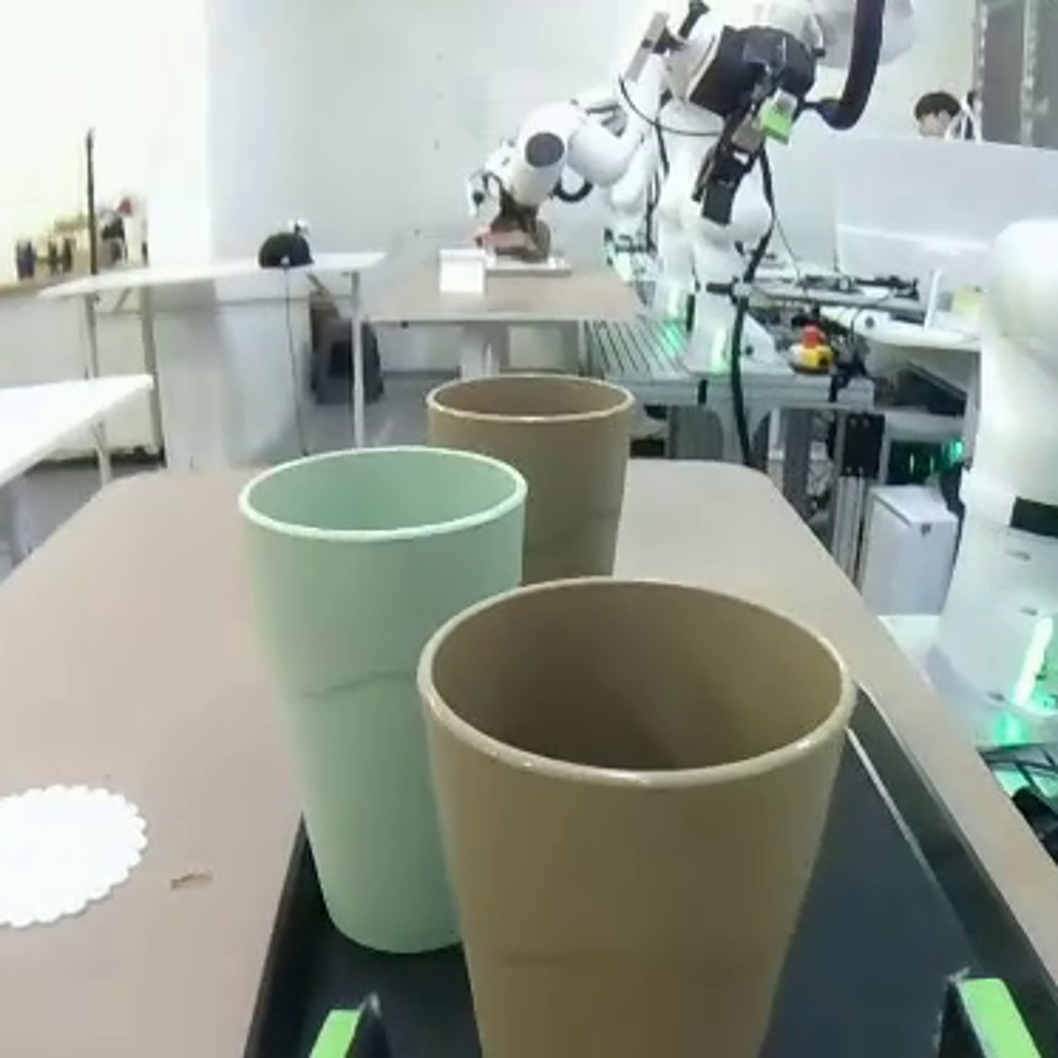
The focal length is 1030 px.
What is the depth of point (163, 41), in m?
2.983
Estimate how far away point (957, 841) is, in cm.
39.6
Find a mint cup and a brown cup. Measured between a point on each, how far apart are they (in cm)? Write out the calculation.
Mint cup: at (372, 546), depth ~ 26.5 cm
Brown cup: at (631, 733), depth ~ 25.4 cm
Gap across the image ~ 8.3 cm
Depth gap = 26.5 - 25.4 = 1.1 cm
Distance = sqrt(gap across the image**2 + depth gap**2) = sqrt(8.3**2 + 1.1**2) = 8.4 cm
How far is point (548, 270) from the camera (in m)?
2.623
